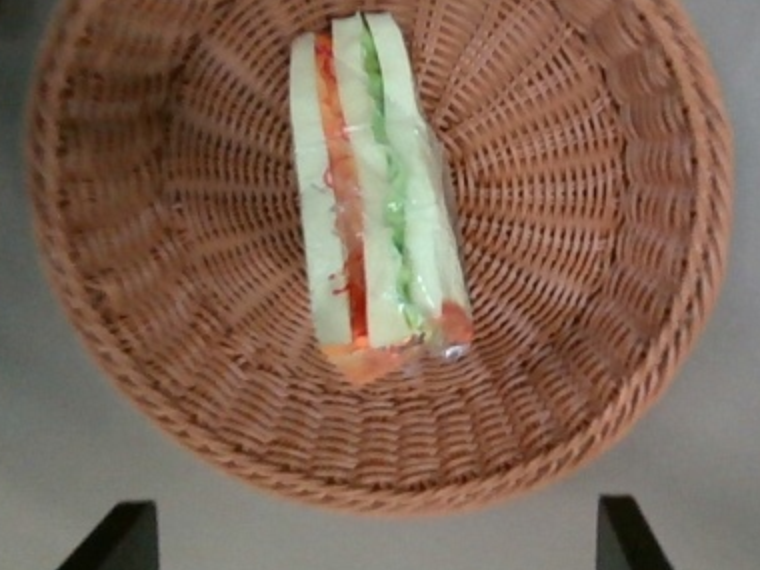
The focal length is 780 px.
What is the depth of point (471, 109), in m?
0.35
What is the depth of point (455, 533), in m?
0.42
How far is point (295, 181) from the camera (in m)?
0.36
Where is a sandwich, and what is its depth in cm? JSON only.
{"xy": [371, 197], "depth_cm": 27.5}
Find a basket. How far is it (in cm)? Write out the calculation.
Position in the image: (641, 119)
Opposite edges: (31, 171), (731, 171)
Size in the image = 731 − 31 = 700 px
Physical size ≈ 28.8 cm
Distance = focal length × physical size ÷ size in the image = 780 × 28.8 ÷ 700 = 32.1 cm
